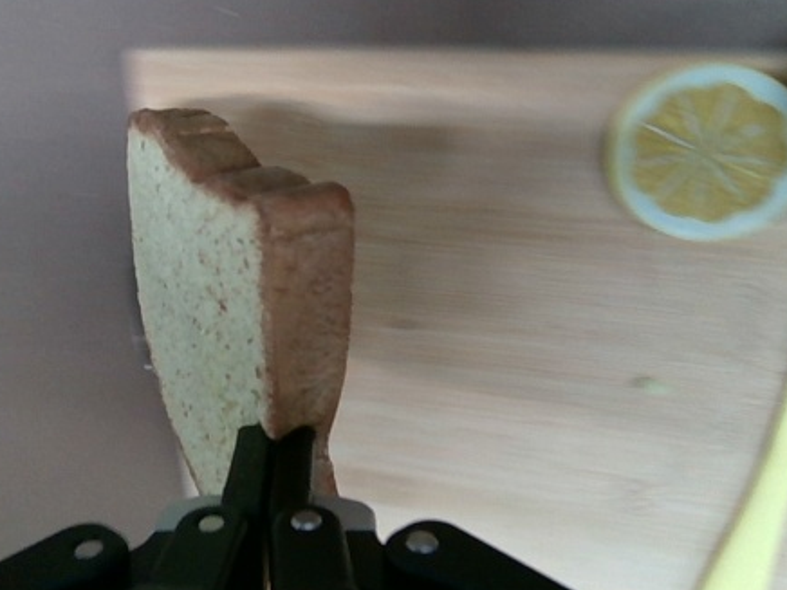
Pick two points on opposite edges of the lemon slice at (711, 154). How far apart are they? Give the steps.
Physical size: about 5.8 cm
Edges: (711, 64), (711, 239)
Apparent size = 239 - 64 = 175 px
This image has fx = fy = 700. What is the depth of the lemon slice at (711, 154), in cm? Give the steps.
Depth = focal length * physical size / apparent size = 700 * 5.8 / 175 = 23.2 cm
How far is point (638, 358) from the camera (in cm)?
25.7
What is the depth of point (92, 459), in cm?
37.9
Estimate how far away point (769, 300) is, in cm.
23.6
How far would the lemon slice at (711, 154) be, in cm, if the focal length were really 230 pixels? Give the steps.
Depth = focal length * physical size / apparent size = 230 * 5.8 / 175 = 7.6 cm
